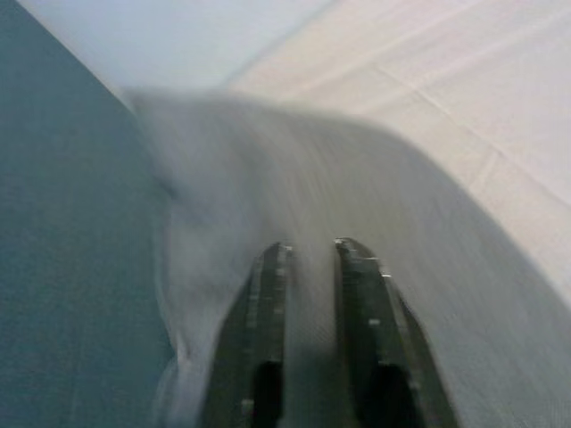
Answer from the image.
Prompt: what depth is the spot at pixel (x=533, y=400) at
A rough figure will do. Don't use digits.
Response: Ten centimetres

Prompt: Which sits further from the lens, the spot at pixel (x=500, y=305) or the spot at pixel (x=506, y=119)?
Response: The spot at pixel (x=506, y=119)

Prompt: Which is at a greater distance from the camera, the spot at pixel (x=385, y=196) or the spot at pixel (x=304, y=90)?
Response: The spot at pixel (x=304, y=90)

Prompt: Can you tell how far the spot at pixel (x=326, y=317) is from the camera? A rough figure will do. Don't use digits.
Response: Ten centimetres

